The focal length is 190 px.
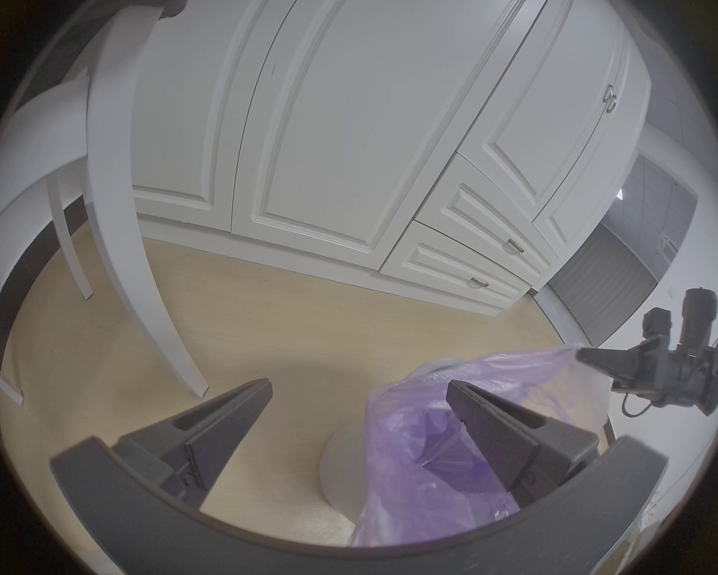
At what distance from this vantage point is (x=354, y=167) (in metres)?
0.35

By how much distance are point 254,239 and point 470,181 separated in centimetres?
54.0

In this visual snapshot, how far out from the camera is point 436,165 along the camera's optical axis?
1.165 ft

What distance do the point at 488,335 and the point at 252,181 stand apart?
100.9 centimetres

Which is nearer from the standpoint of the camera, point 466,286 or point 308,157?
point 308,157

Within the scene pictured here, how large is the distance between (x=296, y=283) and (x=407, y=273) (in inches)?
12.84

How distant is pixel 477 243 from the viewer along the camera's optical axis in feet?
1.71

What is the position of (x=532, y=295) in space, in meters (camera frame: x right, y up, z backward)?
(2.153, -0.089, -1.898)

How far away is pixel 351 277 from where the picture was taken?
22.76 inches

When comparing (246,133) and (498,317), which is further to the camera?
(498,317)

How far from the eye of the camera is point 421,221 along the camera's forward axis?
1.483 ft

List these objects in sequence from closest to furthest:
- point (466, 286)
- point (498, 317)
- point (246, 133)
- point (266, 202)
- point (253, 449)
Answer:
point (253, 449)
point (246, 133)
point (266, 202)
point (466, 286)
point (498, 317)

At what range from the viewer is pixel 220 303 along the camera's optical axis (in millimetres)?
371

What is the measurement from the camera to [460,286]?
66.0 cm

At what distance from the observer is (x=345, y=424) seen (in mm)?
314

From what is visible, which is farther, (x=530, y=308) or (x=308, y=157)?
(x=530, y=308)

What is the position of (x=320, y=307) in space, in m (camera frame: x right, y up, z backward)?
(-0.098, -0.049, -0.489)

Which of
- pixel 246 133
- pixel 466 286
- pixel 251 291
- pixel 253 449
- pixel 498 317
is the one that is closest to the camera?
pixel 253 449

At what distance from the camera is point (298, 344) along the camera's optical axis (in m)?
0.39

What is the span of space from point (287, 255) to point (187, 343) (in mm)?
312

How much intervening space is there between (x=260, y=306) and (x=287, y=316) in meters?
0.07

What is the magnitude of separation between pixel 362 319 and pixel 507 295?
72.6 cm

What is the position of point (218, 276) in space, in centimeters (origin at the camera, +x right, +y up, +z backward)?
(-34.4, 3.1, -41.1)
